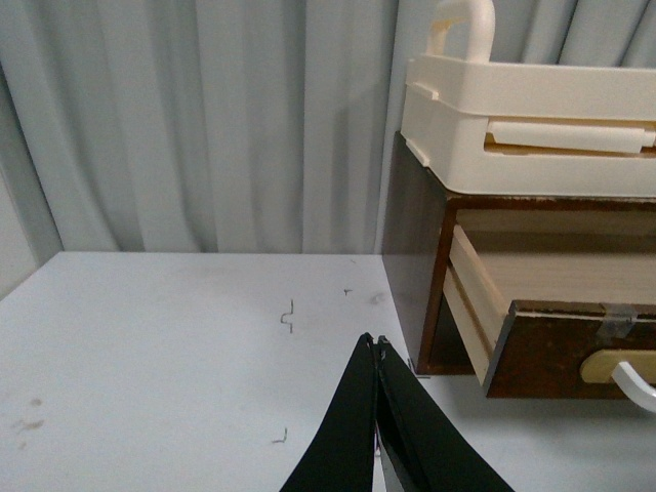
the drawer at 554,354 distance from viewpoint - 24.3 cm
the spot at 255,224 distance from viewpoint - 66.5 cm
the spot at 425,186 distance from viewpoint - 41.5 cm
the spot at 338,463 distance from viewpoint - 6.2 cm
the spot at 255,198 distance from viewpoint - 64.0 cm
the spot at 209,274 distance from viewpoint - 64.4 cm
